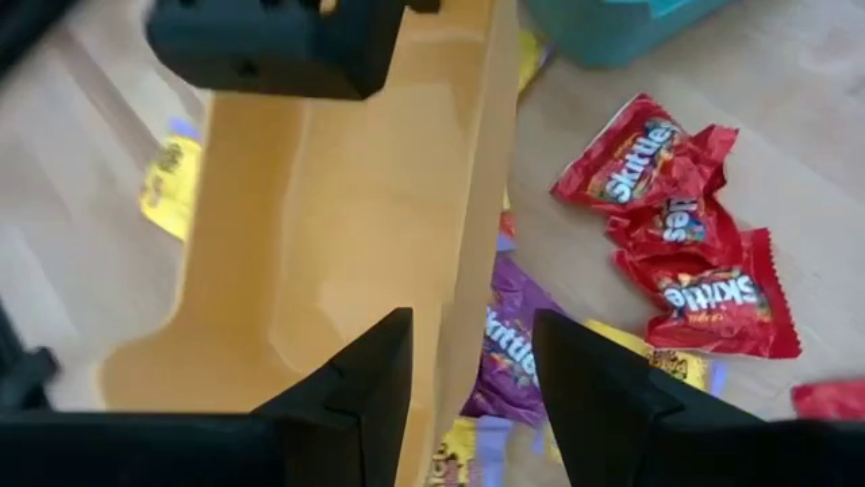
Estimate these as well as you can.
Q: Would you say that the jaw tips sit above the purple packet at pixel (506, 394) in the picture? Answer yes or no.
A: Yes.
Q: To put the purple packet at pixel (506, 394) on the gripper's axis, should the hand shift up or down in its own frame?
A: down
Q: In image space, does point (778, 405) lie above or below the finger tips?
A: Below.
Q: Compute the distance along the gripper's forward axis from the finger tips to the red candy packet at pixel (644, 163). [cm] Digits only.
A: 15
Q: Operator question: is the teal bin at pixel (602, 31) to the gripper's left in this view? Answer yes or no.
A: No.
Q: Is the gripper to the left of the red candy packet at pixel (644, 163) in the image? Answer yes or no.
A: Yes.
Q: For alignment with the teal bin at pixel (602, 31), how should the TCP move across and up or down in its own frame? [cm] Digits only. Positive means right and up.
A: [8, 8]
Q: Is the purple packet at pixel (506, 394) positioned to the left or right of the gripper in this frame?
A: right
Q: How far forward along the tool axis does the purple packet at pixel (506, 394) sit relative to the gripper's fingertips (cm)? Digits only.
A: 10
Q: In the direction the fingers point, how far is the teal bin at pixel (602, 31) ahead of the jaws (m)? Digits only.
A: 0.17
